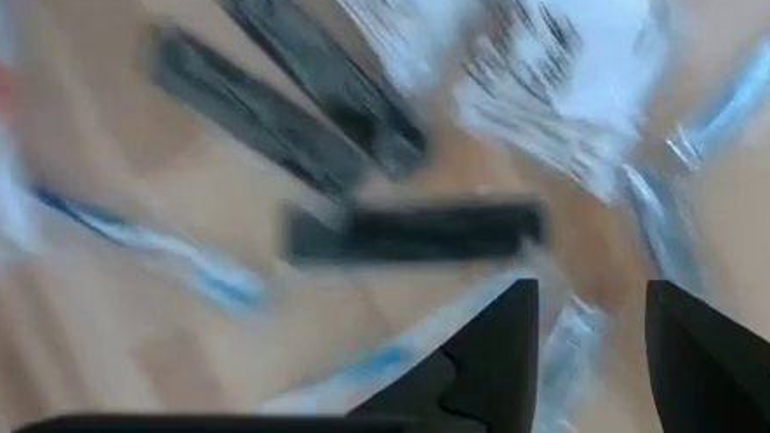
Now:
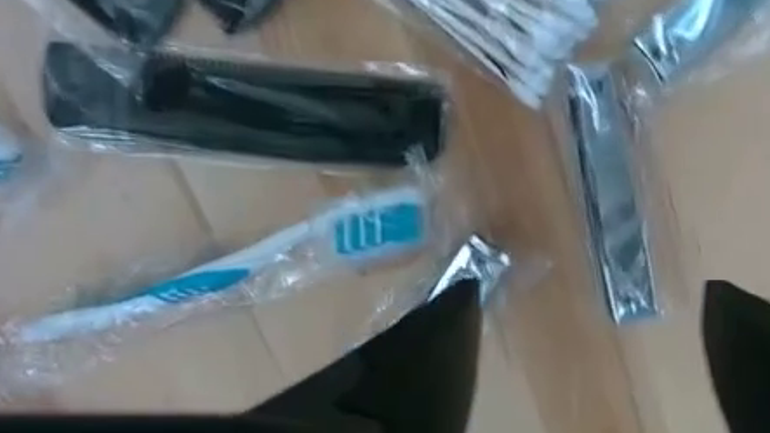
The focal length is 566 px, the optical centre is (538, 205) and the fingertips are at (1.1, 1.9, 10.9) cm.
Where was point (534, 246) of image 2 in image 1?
[620, 300]
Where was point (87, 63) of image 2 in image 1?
[315, 224]
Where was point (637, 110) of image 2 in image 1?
[679, 192]
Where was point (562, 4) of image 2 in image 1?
[615, 126]
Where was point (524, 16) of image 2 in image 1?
[590, 138]
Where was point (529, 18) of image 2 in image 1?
[593, 138]
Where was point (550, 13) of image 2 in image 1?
[607, 134]
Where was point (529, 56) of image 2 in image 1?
[597, 164]
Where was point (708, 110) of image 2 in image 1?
[732, 183]
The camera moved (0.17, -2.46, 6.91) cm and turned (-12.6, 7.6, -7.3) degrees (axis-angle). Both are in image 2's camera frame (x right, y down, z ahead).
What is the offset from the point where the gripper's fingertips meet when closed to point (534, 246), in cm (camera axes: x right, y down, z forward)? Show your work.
Same point in image 1: (620, 300)
Lens distortion: small
Corrected for the turn = (620, 300) rotated by (12.6, -7.6, 7.3) degrees = (539, 179)
Parallax in y = 179 − 246 = -67 px
Pixels from centre = 179 − 205 = -26 px
Depth = (focal length × move down − pixels from centre × move ahead) / parallax = (566 × (-2.46) − (-26) × 6.91) / (-67) = (-1392.36 − (-179.66)) / (-67) = -1212.7 / (-67) = 18.1 cm
Right of the camera = (x − centre x) × depth / focal length = (534 − 538) × 18.1 / 566 = -0.1 cm
Down from the camera = (y − centre y) × depth / focal length = (246 − 205) × 18.1 / 566 = 1.3 cm
From the fingertips = (right, down, depth) − fingertips = (-0.1, 1.3, 18.1) − (1.1, 1.9, 10.9) = (-1.2, -0.6, 7.2) cm
Between the fingers? no
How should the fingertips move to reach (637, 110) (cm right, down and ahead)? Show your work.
Same point in image 1: (679, 192)
Lens distortion: small
Corrected for the turn = (679, 192) rotated by (12.6, -7.6, 7.3) degrees = (612, 80)
Parallax in y = 80 − 110 = -30 px
Pixels from centre = 80 − 205 = -125 px
Depth = (focal length × move down − pixels from centre × move ahead) / parallax = (566 × (-2.46) − (-125) × 6.91) / (-30) = (-1392.36 − (-863.75)) / (-30) = -528.61 / (-30) = 17.6 cm
Right of the camera = (x − centre x) × depth / focal length = (637 − 538) × 17.6 / 566 = 3.1 cm
Down from the camera = (y − centre y) × depth / focal length = (110 − 205) × 17.6 / 566 = -3.0 cm
From the fingertips = (right, down, depth) − fingertips = (3.1, -3.0, 17.6) − (1.1, 1.9, 10.9) = (2.0, -4.9, 6.7) cm
Between the fingers? no
